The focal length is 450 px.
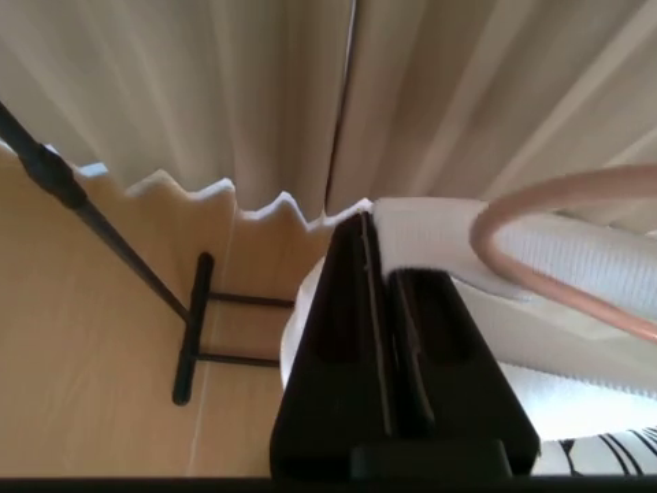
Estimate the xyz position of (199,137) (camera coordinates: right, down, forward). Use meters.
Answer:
(-0.290, -0.245, 1.010)

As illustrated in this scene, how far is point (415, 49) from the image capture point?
2.342 feet

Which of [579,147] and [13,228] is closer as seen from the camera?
[579,147]

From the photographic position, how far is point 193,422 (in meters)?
1.104

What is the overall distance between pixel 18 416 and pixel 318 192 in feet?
2.936

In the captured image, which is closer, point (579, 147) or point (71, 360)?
point (579, 147)

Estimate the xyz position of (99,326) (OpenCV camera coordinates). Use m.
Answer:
(-0.594, 0.208, 1.167)

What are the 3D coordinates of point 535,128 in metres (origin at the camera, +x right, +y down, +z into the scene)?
(0.408, -0.233, 0.859)

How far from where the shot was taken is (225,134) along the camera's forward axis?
1015mm

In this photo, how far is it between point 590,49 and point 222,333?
1.020 meters

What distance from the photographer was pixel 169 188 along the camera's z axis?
4.393ft

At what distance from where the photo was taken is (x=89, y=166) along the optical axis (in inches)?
47.35

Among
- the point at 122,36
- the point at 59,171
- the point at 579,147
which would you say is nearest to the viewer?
the point at 59,171

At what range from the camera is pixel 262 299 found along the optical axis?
4.027ft

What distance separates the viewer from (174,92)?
2.823 ft

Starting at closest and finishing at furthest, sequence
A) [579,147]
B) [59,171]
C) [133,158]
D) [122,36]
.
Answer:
[59,171], [122,36], [579,147], [133,158]

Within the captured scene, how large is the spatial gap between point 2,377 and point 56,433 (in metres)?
0.199

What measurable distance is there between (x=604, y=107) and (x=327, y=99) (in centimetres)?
50.1

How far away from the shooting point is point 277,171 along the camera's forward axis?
1.150 meters

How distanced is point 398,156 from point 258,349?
0.619 metres

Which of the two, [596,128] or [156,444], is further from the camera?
[156,444]

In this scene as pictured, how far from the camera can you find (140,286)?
1219mm

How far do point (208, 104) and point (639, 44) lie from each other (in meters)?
0.749
